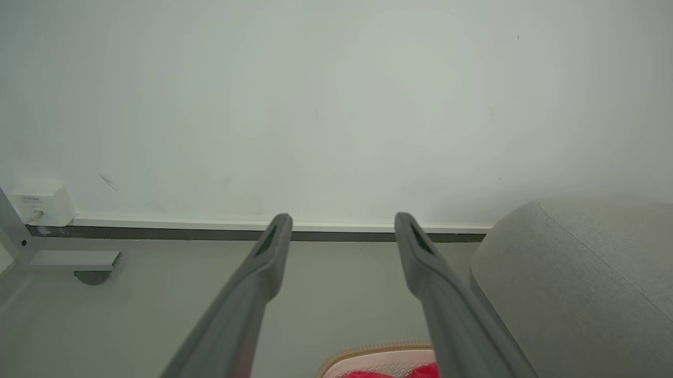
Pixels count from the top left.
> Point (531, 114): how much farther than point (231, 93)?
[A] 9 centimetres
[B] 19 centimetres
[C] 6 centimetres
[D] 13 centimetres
D
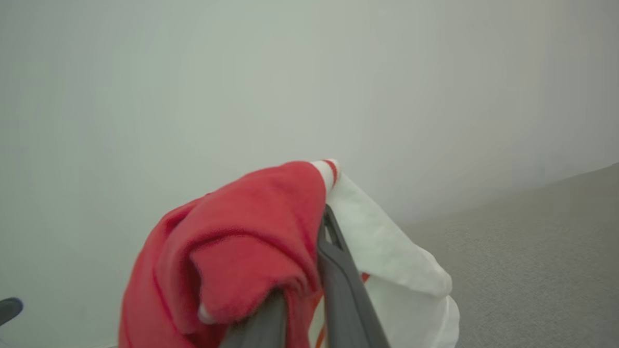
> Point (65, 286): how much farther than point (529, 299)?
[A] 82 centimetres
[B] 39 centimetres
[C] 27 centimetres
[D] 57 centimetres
B
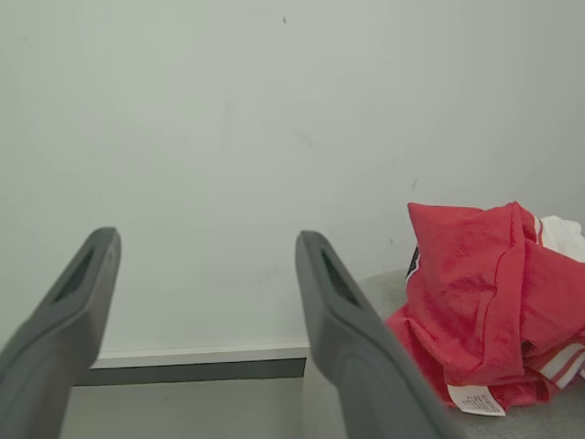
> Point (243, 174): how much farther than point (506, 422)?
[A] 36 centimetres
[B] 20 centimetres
A
